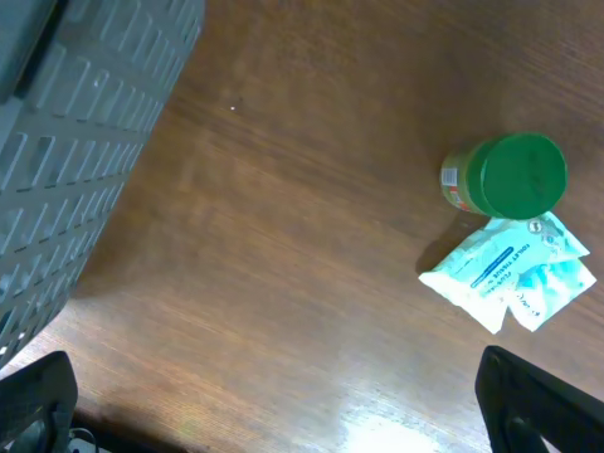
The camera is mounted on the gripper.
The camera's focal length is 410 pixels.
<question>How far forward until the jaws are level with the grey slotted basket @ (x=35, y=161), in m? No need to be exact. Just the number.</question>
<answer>0.11</answer>
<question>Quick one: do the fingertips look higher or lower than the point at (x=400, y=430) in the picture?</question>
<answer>higher</answer>
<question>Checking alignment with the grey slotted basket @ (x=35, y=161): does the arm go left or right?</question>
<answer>left</answer>
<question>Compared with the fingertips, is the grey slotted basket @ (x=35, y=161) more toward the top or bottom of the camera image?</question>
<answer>top</answer>
